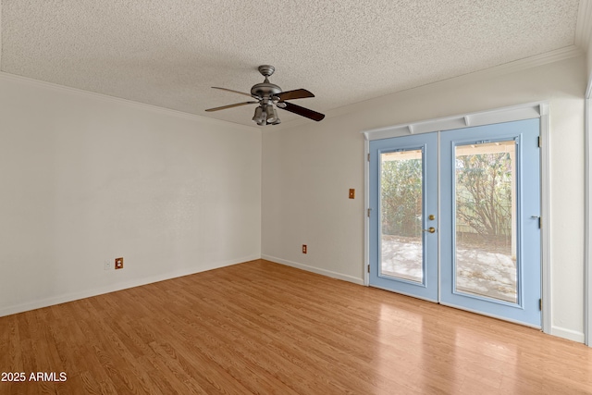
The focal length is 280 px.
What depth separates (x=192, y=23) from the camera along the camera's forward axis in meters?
2.08

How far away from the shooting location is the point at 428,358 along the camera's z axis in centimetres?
218

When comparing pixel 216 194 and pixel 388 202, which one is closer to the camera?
pixel 388 202

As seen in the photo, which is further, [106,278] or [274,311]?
[106,278]

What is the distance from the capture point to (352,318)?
288 centimetres

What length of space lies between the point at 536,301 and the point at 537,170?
1219 mm

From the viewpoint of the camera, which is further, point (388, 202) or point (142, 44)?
point (388, 202)

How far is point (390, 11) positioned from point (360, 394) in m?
2.57

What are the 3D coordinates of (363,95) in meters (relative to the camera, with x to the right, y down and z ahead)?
(0.89, -1.33, 3.64)

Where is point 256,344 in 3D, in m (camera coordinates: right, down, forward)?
(-0.34, 1.26, 2.39)

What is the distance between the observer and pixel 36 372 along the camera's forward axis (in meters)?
2.02

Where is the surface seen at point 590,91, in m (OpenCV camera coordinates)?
(2.38, -0.86, 2.26)

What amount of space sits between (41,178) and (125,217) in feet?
3.22

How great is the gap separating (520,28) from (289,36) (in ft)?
5.83

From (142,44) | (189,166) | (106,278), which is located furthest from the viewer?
(189,166)

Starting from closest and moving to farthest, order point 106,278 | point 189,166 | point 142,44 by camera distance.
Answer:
point 142,44, point 106,278, point 189,166

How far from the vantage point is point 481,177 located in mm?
2922

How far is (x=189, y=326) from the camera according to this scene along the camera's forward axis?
271cm

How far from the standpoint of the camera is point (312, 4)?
6.14ft

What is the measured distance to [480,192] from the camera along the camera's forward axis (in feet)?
9.61

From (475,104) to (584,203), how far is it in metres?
1.31

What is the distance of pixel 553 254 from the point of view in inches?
100.0

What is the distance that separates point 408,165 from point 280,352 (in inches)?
101
